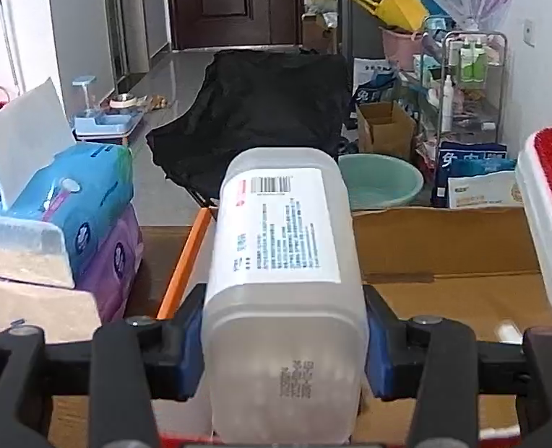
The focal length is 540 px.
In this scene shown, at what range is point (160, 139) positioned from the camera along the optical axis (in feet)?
5.055

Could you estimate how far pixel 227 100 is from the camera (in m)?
1.711

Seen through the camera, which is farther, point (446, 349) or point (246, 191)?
point (246, 191)

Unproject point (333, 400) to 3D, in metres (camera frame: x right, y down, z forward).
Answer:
(0.013, 0.042, 0.125)

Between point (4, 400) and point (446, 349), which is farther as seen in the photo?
point (446, 349)

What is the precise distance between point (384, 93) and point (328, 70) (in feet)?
3.740

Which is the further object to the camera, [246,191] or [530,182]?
[530,182]

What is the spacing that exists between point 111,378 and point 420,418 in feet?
0.156

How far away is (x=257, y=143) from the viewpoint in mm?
1654

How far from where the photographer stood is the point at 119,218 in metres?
0.446

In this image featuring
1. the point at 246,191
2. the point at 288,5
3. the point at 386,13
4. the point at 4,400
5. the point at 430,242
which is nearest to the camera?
the point at 4,400

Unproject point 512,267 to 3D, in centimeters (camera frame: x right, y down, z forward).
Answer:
(21.3, 4.3, 45.6)

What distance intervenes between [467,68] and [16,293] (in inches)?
68.28

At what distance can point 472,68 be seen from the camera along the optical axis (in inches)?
69.05

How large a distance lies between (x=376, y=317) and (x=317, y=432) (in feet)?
0.114

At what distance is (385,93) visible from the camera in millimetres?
2644

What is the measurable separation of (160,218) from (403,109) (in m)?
1.216

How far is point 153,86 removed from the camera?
11.726ft

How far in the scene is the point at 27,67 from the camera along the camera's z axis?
2.514 meters

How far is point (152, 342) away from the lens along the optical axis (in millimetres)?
108

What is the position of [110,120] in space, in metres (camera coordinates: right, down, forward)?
(-0.878, -0.538, 2.738)

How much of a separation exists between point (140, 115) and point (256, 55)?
1.340 metres

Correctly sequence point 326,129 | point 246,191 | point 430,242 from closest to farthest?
1. point 246,191
2. point 430,242
3. point 326,129
